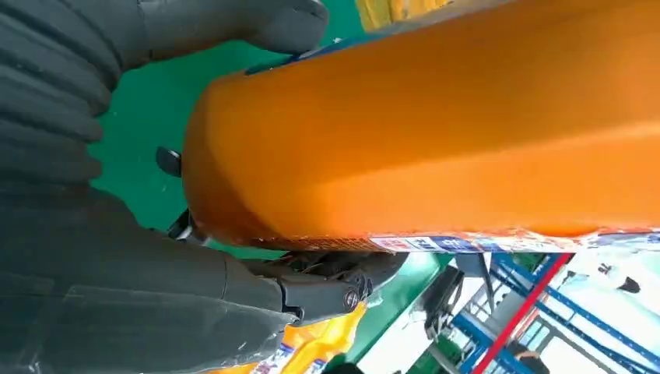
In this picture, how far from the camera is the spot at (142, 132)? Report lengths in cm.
20.6cm from the camera.
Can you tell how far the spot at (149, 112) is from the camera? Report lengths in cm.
The depth is 20.3cm.
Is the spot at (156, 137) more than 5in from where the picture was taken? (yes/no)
Yes.
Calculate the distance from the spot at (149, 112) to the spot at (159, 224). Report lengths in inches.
Close to 3.4in.
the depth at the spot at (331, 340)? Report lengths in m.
About 0.412m from the camera.
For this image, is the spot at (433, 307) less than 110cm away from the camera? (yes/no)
Yes.
